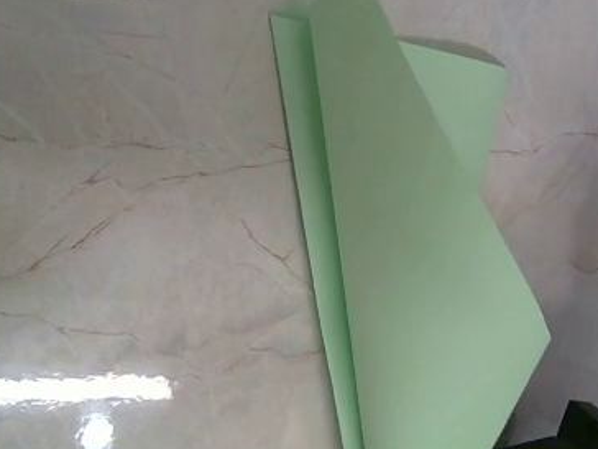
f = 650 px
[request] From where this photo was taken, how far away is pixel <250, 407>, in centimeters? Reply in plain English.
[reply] The estimated depth of pixel <250, 407> from the camera is 15.6 cm.
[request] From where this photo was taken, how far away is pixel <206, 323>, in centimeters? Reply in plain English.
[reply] The estimated depth of pixel <206, 323> from the camera is 14.1 cm.
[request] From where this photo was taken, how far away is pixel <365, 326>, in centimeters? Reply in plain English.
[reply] The estimated depth of pixel <365, 326> from the camera is 16.6 cm.
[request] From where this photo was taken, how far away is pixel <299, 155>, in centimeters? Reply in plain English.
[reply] The estimated depth of pixel <299, 155> from the camera is 14.4 cm.
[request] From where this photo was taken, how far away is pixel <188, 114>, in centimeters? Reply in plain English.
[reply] The estimated depth of pixel <188, 114> from the camera is 12.5 cm.
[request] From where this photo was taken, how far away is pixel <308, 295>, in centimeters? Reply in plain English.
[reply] The estimated depth of pixel <308, 295> from the camera is 15.7 cm.
